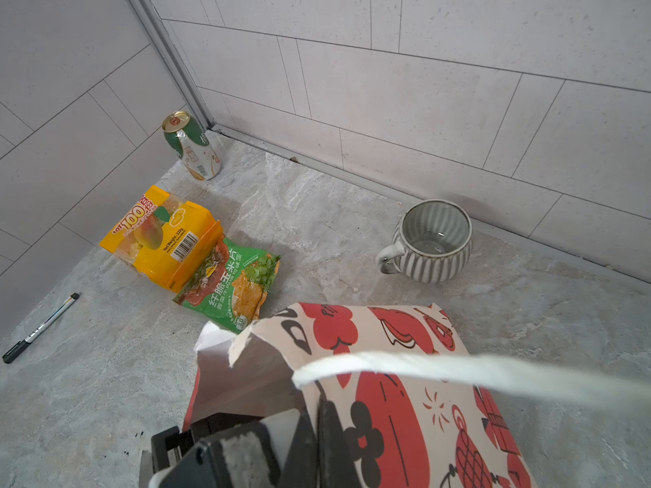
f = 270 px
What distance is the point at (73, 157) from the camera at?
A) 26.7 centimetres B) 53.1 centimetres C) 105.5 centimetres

B

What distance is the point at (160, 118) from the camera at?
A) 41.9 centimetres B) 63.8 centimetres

B

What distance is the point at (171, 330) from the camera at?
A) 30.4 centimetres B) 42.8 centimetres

B

